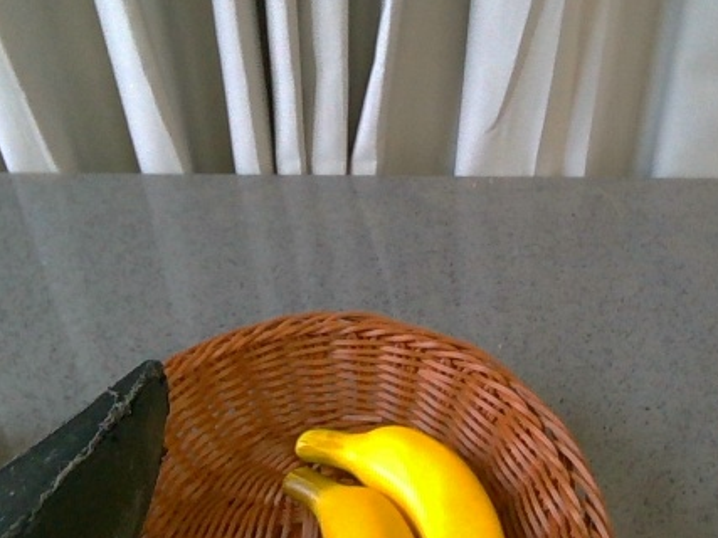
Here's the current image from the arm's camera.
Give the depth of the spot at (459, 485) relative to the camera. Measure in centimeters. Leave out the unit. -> 30.2
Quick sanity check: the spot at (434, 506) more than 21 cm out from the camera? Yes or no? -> Yes.
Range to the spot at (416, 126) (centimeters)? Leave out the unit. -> 62.0
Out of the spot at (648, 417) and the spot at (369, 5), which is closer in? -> spot at (648, 417)
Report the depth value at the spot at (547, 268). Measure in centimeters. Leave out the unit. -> 51.1
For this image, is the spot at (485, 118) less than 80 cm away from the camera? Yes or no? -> Yes.
